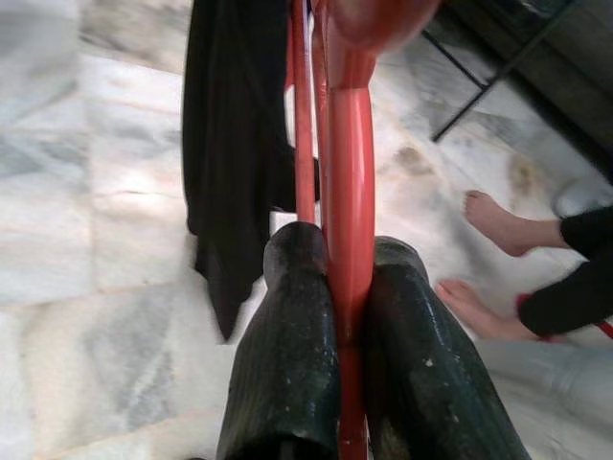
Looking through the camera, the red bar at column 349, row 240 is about 7.0 cm away.
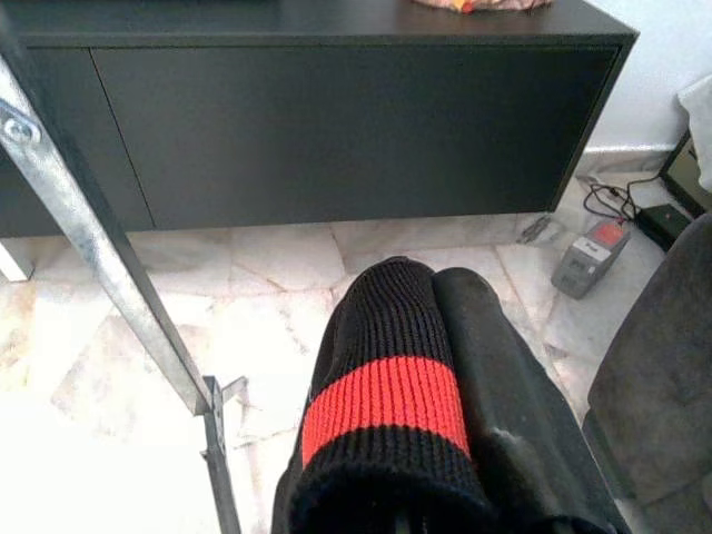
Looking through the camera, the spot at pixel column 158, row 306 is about 29.4 cm away.
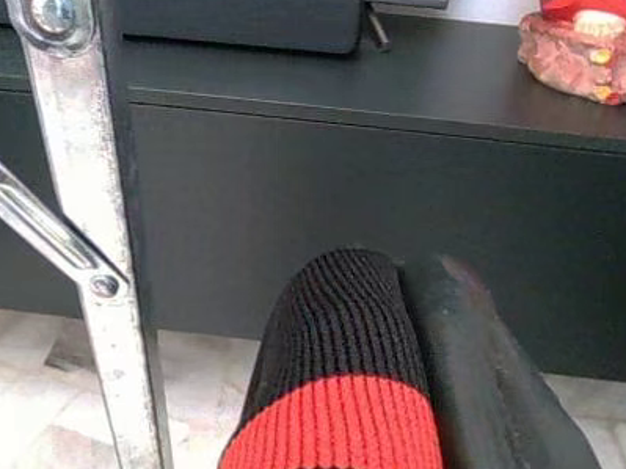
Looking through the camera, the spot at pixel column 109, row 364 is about 20.7 cm away.
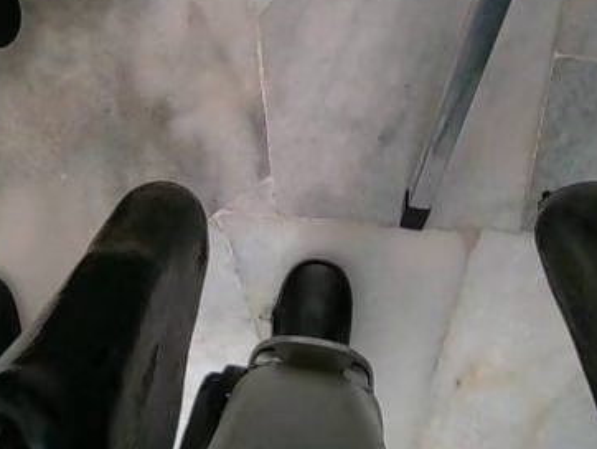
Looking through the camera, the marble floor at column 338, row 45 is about 63.5 cm away.
